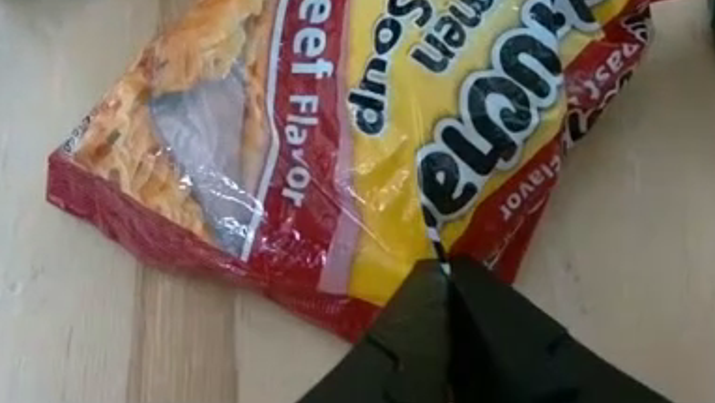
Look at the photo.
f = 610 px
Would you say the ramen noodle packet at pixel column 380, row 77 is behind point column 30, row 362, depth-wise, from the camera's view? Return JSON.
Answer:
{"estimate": false}
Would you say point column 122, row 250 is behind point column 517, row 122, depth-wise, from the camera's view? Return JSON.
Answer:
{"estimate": true}
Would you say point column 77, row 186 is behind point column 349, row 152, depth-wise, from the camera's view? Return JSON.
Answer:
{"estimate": true}
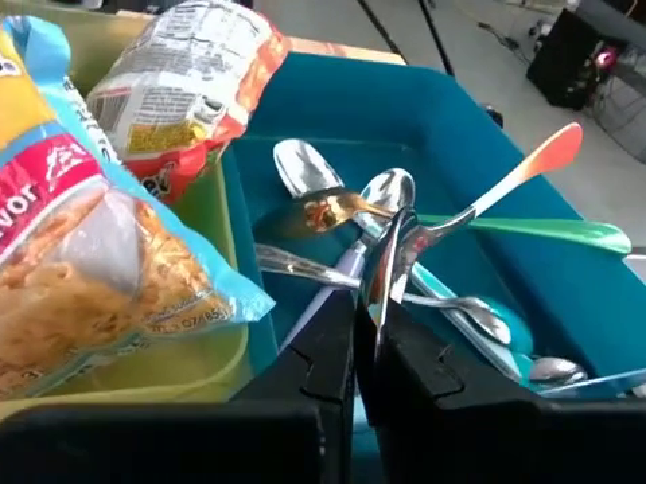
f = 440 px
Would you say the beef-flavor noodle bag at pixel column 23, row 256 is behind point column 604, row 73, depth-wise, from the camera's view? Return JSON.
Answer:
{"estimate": false}
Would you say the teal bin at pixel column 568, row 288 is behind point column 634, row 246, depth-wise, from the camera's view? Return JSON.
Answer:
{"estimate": false}
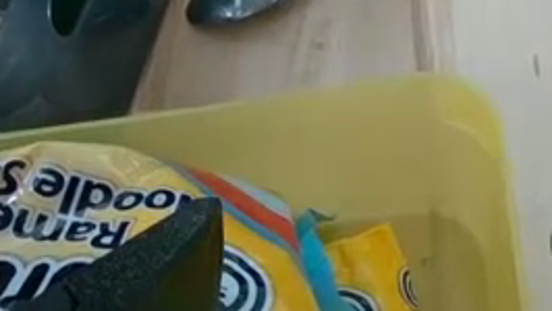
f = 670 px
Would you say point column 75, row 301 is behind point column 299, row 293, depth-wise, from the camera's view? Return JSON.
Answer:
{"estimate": false}
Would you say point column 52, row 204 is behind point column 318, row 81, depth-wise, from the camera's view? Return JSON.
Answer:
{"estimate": false}
